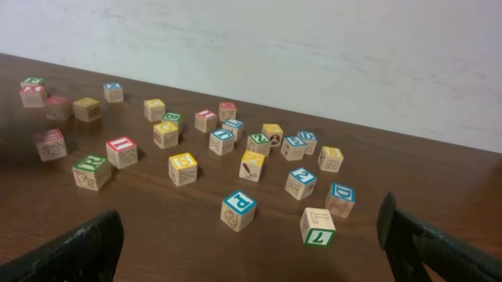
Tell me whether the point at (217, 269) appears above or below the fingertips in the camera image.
The point at (217, 269) appears below the fingertips in the camera image.
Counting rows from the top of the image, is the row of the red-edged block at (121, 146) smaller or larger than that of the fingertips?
The row number is smaller for the red-edged block at (121, 146).
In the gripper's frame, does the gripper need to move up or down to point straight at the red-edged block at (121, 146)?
You'd move down.
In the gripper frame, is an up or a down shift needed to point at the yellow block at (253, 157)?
Go down.
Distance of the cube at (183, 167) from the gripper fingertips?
Looks like 25.3 centimetres.
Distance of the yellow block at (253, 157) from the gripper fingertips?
Looks like 28.1 centimetres.
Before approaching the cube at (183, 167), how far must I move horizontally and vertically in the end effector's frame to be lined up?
It's 8.6 centimetres to the left and 10.0 centimetres down.
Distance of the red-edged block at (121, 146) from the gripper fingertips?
Looks like 31.0 centimetres.
